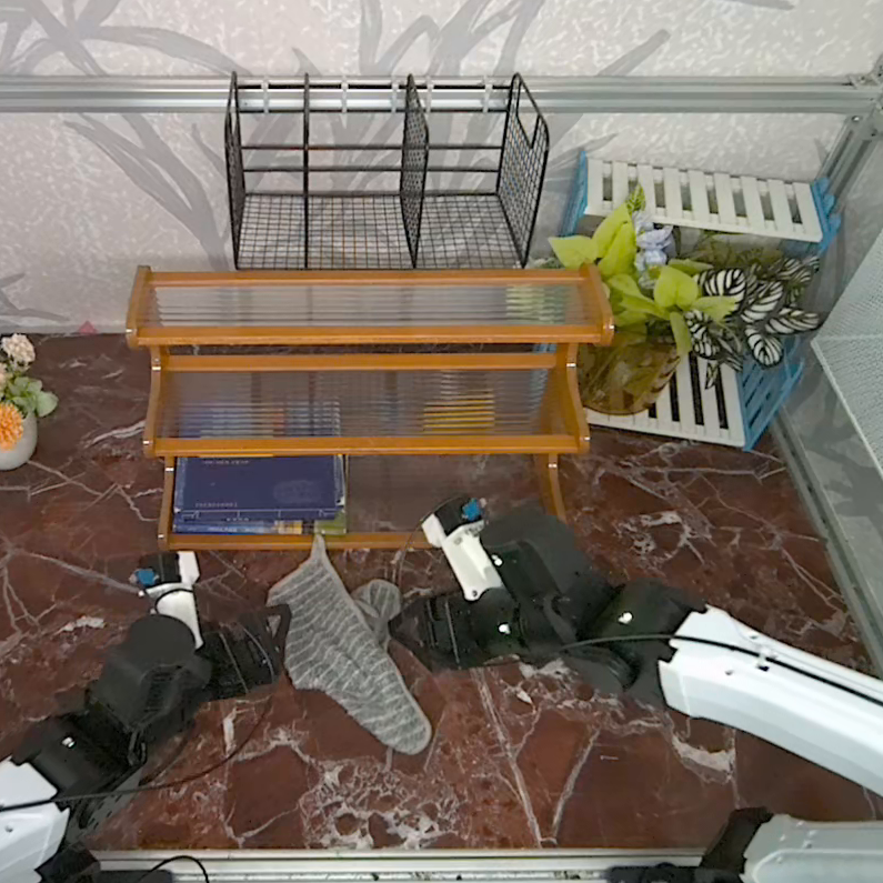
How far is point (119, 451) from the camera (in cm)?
109.2
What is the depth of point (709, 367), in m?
0.90
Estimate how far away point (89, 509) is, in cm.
103.7
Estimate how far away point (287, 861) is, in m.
0.79
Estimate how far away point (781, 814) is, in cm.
65.6
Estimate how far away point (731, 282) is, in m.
0.89
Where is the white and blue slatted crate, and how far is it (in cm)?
(796, 220), 97.5 cm
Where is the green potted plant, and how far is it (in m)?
(669, 305), 0.924 m
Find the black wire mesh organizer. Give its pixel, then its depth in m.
(324, 176), 1.070 m
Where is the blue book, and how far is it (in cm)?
(305, 497), 99.5 cm
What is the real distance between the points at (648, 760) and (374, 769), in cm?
28.4
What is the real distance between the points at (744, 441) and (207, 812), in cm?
81.0
